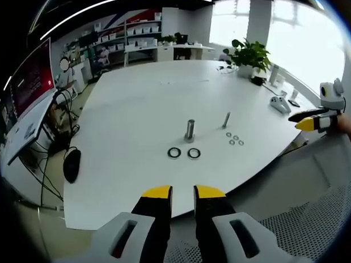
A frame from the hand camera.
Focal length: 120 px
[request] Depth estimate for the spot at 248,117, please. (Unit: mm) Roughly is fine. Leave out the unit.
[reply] 435
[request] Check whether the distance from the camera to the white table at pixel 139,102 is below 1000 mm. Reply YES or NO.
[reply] YES.
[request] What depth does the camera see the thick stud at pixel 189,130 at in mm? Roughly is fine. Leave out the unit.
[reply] 318
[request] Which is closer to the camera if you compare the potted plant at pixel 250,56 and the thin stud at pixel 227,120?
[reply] thin stud
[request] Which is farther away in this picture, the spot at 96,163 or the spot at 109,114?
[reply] spot at 109,114
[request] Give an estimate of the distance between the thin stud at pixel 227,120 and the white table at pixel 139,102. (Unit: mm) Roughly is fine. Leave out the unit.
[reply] 363
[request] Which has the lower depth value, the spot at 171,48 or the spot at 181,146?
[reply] spot at 181,146
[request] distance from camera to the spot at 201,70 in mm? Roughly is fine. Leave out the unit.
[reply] 856
